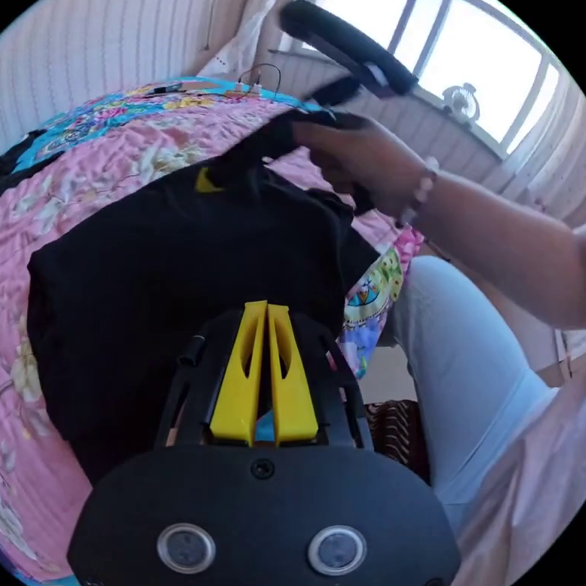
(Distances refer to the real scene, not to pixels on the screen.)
The straight-line distance between pixel 140,382 and pixel 302,469 is 10.8 in.
Ranking pixel 124,323 and pixel 232,132 by depth, the farther comes out as pixel 232,132.
Between pixel 140,382 and pixel 245,200, the object deeper in the scene is pixel 245,200.
In this image, the depth of pixel 272,278 is roughly 13.8 in.
Between pixel 164,360 and pixel 302,469, the nearer to the camera turns out to be pixel 302,469.
Pixel 232,132 and pixel 272,278 sit about 27.9 in from each other.
